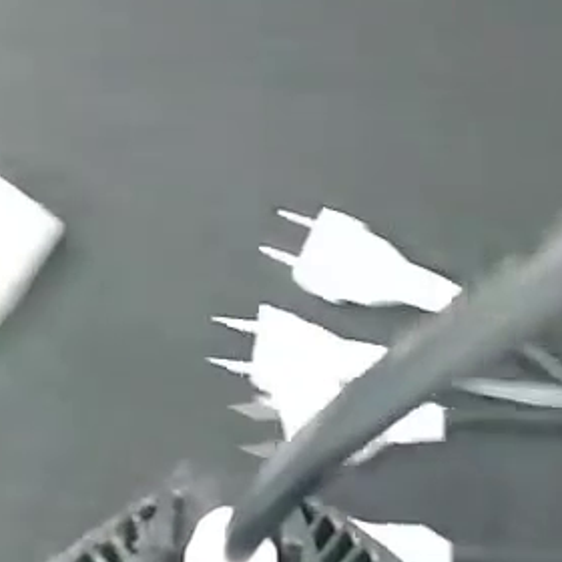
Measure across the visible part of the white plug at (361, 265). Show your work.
Actual size ~ 2.1 cm
Opposite edges: (344, 301), (376, 236)
Size in the image = sqrt((376 - 344)**2 + (301 - 236)**2) = 72 px
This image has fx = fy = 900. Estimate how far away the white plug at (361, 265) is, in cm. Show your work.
Distance = focal length * actual size / size in the image = 900 * 2.1 / 72 = 26.2 cm
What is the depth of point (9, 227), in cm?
28.0
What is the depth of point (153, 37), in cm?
28.7
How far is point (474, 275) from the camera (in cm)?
25.4
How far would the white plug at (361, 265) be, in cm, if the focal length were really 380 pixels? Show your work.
Distance = focal length * actual size / size in the image = 380 * 2.1 / 72 = 11.1 cm
